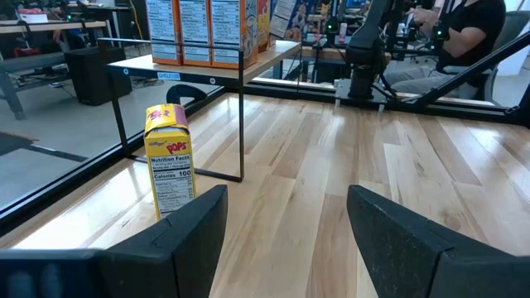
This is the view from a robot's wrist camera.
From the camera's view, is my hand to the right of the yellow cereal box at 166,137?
yes
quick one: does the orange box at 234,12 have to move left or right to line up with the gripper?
right
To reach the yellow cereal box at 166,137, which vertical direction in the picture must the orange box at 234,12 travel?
down
